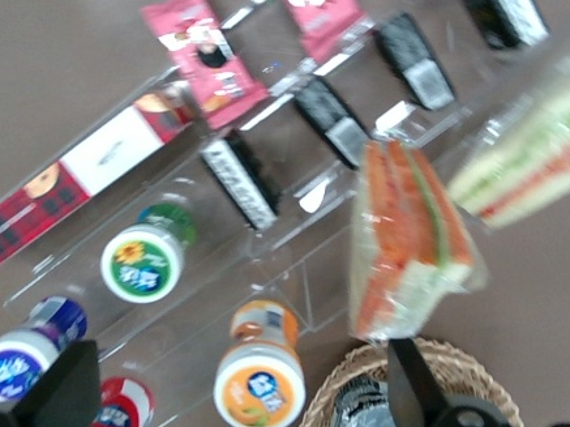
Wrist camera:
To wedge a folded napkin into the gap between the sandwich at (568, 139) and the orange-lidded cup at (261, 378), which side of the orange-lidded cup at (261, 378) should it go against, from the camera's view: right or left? right
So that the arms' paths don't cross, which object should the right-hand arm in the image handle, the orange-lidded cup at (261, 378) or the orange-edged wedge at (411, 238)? the orange-edged wedge
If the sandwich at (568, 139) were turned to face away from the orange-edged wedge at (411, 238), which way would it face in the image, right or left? right
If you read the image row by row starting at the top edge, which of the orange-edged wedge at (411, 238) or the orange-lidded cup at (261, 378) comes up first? the orange-edged wedge
